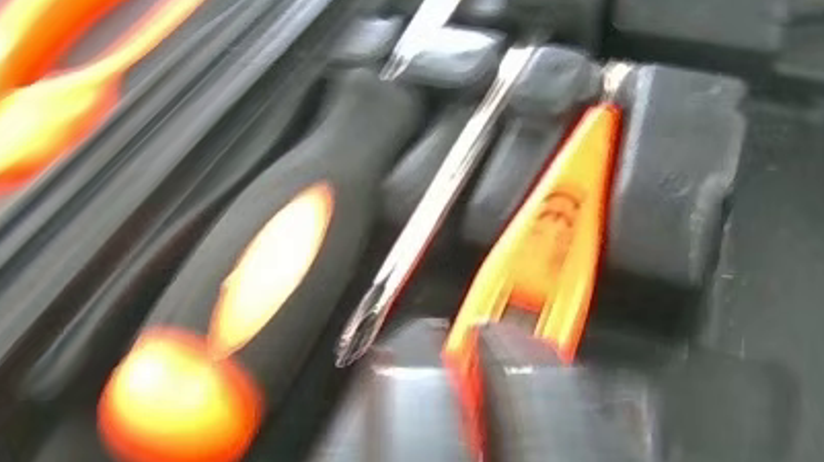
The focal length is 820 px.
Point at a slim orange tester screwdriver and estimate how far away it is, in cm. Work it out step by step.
Position in the image: (541, 243)
Opposite edges: (514, 217), (600, 260)
Apparent span = √((600 − 514)² + (260 − 217)²) = 96 px
True span ≈ 1.6 cm
Depth = focal length × true span ÷ apparent span = 820 × 1.6 ÷ 96 = 13.7 cm
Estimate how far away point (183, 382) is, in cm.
11.5
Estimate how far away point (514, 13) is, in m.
0.18
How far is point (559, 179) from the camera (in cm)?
14.4
